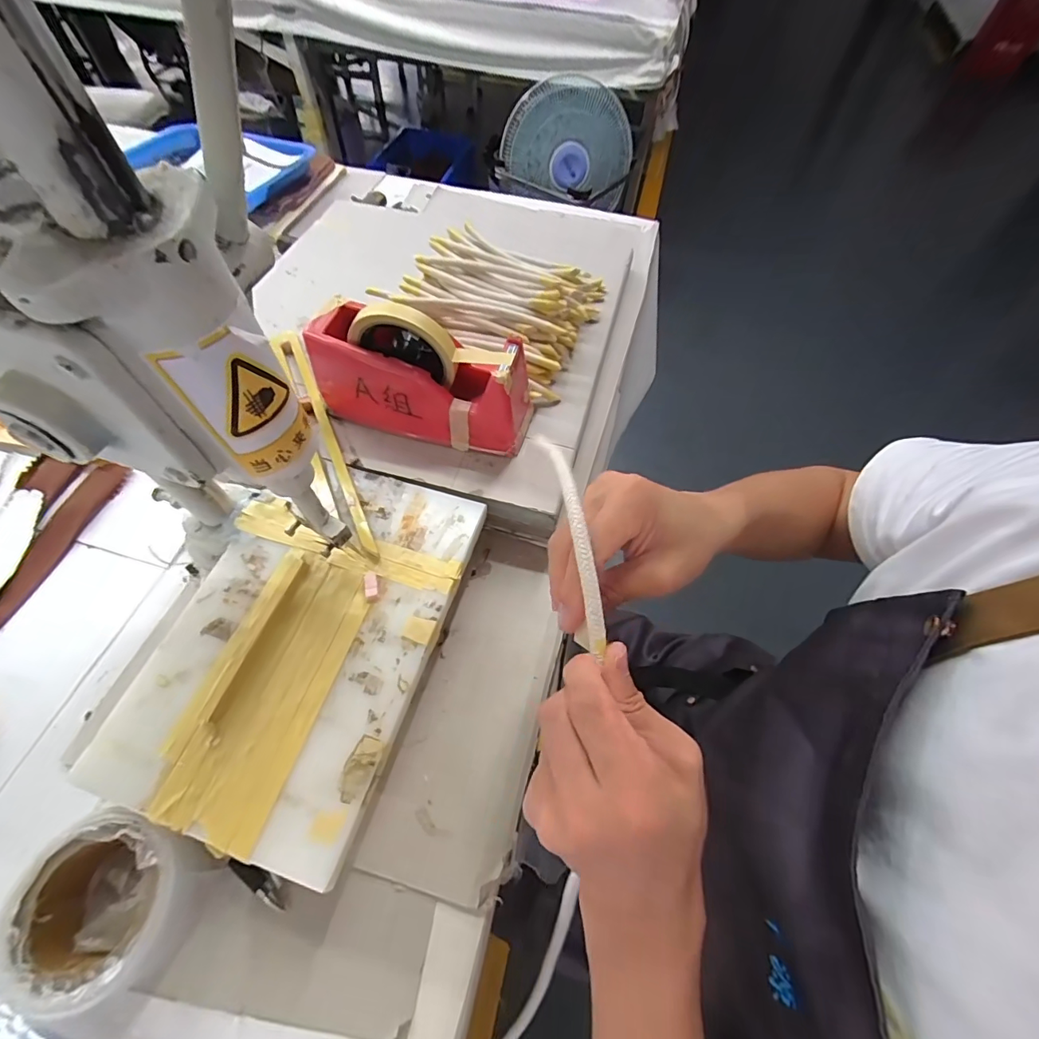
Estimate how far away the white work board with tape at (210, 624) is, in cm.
37.6
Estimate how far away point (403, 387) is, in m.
0.40
